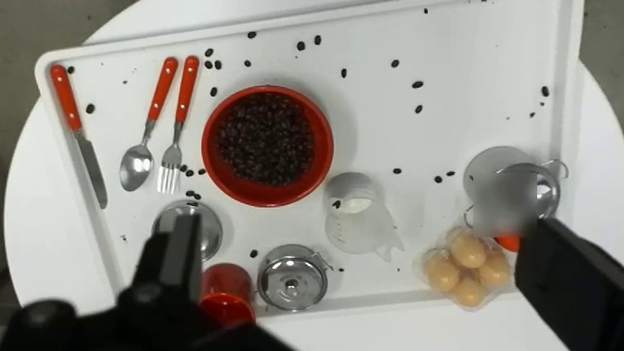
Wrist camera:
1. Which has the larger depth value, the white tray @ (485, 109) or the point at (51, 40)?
My answer is the point at (51, 40).
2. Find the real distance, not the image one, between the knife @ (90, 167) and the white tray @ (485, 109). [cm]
My estimate is 53.2 cm.
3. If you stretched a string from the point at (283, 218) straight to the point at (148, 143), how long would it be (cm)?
roughly 21.6 cm
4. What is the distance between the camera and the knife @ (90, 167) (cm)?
Its depth is about 77.8 cm.
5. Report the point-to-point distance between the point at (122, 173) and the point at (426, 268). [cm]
They're about 45.0 cm apart.
